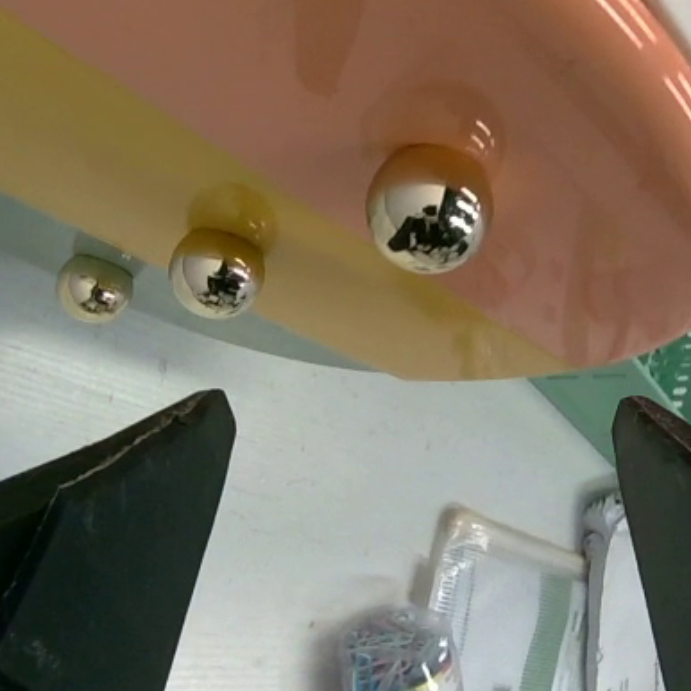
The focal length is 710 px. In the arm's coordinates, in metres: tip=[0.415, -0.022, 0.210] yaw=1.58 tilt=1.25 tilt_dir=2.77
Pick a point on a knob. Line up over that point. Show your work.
Knob: at (217, 265)
Spot straight below the gripper: (75, 433)
Error right in the picture ≈ -0.025 m, after correcting for the viewing angle (in raw pixels, the point is right of the landing spot)
Error up in the picture ≈ 0.035 m
Picture right, in the arm's axes = (cos(yaw), sin(yaw)) = (cos(1.58), sin(1.58)) = (-0.009, 1.000)
Picture up, in the arm's axes = (-sin(yaw), cos(yaw)) = (-1.000, -0.009)
Move = error right * picture right + error up * picture up = -0.025 * (-0.009, 1.000) + 0.035 * (-1.000, -0.009) = (-0.035, -0.025) m
Goal = tip + move = (0.415, -0.022) + (-0.035, -0.025) = (0.380, -0.047) m
Distance to move = sqrt((-0.035)^2 + (-0.025)^2) = 0.043 m
Lined up to begin with (within 0.02 m)? 0.043 >= 0.02, so no
